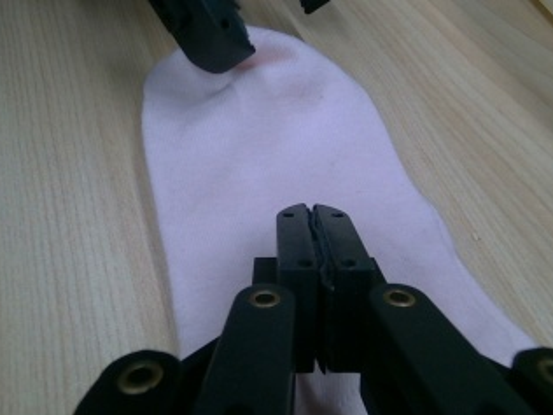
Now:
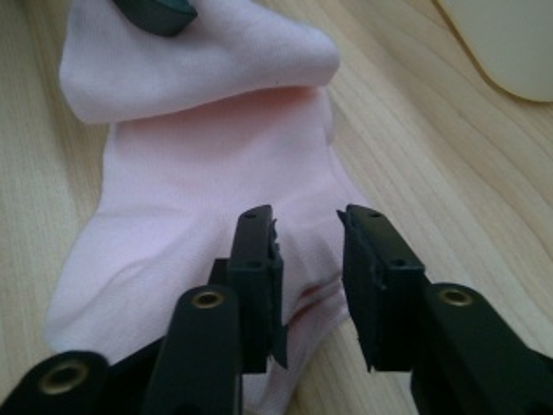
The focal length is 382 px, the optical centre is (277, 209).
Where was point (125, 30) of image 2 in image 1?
moved
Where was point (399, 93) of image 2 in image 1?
out of view
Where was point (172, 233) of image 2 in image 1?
hidden
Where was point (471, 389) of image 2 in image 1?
on the gripper
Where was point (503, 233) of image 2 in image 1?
out of view
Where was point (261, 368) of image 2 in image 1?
on the gripper
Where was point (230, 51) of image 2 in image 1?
moved
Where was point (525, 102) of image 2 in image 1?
out of view
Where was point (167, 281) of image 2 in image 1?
hidden
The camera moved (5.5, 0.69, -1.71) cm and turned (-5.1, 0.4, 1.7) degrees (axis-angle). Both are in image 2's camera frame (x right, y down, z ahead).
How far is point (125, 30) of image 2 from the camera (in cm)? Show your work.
Same point in image 1: it moved, so can't triangulate
Depth ≈ 10.3 cm
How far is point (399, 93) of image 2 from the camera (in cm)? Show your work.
Same point in image 1: out of view, so can't triangulate
Depth ≈ 15.8 cm
